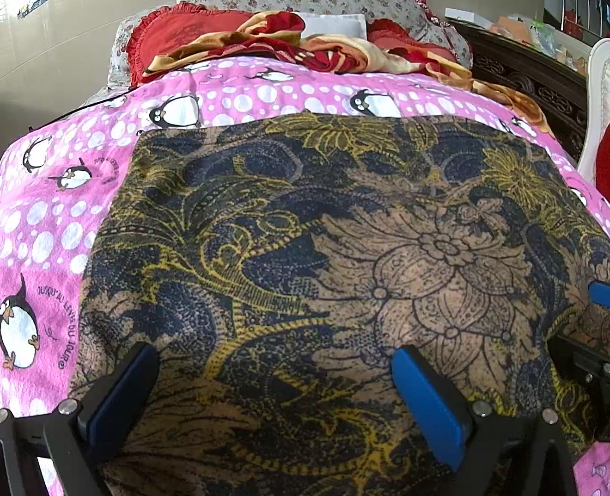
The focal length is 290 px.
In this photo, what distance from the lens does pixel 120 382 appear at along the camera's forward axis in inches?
2.65

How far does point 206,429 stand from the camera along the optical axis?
0.079m

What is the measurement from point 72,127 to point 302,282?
12.16 inches

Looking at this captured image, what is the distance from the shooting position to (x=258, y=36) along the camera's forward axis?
1.032 feet

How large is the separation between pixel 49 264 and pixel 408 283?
0.204 m

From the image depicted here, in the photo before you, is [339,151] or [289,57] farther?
[289,57]

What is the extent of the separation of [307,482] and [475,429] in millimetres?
55

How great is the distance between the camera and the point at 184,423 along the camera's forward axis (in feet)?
0.258

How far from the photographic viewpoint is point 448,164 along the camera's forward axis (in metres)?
0.204

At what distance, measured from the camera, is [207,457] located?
0.071 meters

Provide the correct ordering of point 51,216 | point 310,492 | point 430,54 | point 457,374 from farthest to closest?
point 430,54 > point 51,216 > point 457,374 > point 310,492

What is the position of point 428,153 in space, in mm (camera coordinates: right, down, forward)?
(103, -78, 209)

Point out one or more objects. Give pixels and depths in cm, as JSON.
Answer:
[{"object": "floral cloth", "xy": [332, 251], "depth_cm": 13.8}, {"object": "pink penguin blanket", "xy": [31, 237], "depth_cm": 12.5}]

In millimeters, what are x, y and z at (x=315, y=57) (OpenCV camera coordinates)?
(22, -261, 324)

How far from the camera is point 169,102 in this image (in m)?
0.224

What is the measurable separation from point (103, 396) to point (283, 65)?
1.192 feet

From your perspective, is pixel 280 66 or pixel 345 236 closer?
pixel 345 236

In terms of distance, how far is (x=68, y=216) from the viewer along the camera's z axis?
0.144m
